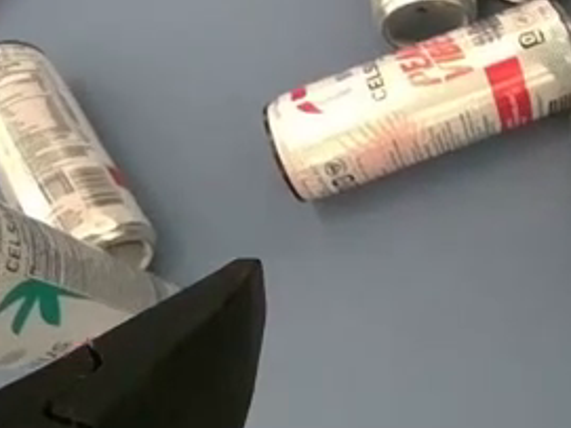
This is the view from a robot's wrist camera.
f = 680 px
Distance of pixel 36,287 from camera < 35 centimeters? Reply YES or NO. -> YES
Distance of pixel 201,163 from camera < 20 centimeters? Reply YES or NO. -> NO
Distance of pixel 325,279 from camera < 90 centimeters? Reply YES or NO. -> YES
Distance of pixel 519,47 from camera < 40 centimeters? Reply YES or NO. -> YES
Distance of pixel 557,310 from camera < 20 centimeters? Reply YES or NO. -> NO
